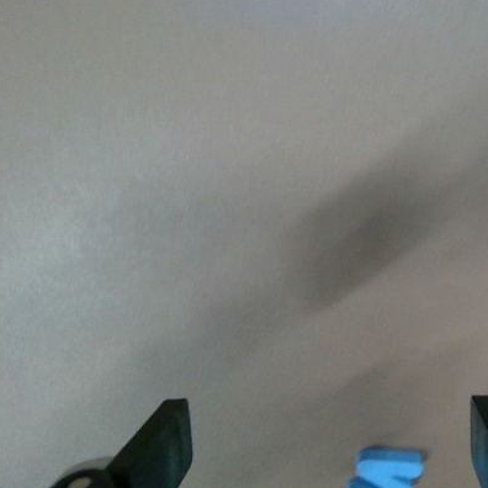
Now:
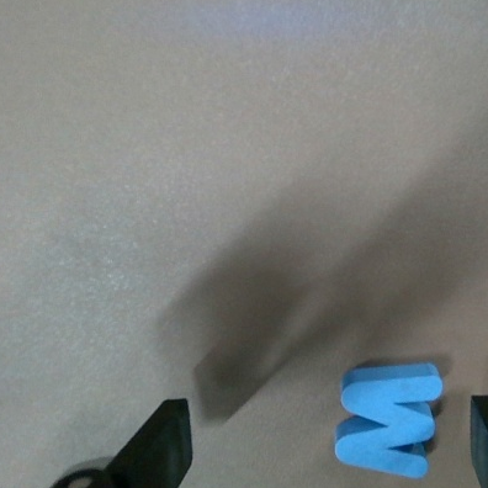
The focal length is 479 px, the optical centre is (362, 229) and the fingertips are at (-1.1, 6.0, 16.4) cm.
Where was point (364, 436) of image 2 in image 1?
out of view
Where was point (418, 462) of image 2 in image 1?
out of view
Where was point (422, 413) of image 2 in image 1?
[406, 484]
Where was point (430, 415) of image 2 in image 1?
[411, 485]
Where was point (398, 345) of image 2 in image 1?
[397, 438]
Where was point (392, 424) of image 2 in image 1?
out of view
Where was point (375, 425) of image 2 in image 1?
[374, 487]
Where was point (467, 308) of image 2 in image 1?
[447, 422]
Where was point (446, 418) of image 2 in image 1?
[421, 486]
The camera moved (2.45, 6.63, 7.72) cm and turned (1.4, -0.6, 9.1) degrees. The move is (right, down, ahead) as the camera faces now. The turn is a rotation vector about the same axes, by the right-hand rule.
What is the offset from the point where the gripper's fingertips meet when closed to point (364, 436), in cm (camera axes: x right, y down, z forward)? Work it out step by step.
Same point in image 1: out of view, so can't triangulate
Depth ≈ 15.0 cm
Right of the camera = (x − centre x) × depth / focal length = (364 − 362) × 15.0 / 479 = 0.1 cm
Down from the camera = (y − centre y) × depth / focal length = (436 − 229) × 15.0 / 479 = 6.5 cm
From the fingertips = (right, down, depth) − fingertips = (0.1, 6.5, 15.0) − (-1.1, 6.0, 16.4) = (1.2, 0.5, -1.4) cm
Between the fingers? yes
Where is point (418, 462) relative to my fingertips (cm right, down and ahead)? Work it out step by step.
Same point in image 1: out of view, so can't triangulate
Depth ≈ 15.4 cm
Right of the camera = (x − centre x) × depth / focal length = (418 − 362) × 15.4 / 479 = 1.8 cm
Down from the camera = (y − centre y) × depth / focal length = (462 − 229) × 15.4 / 479 = 7.5 cm
From the fingertips = (right, down, depth) − fingertips = (1.8, 7.5, 15.4) − (-1.1, 6.0, 16.4) = (2.9, 1.5, -1.0) cm
Between the fingers? maybe
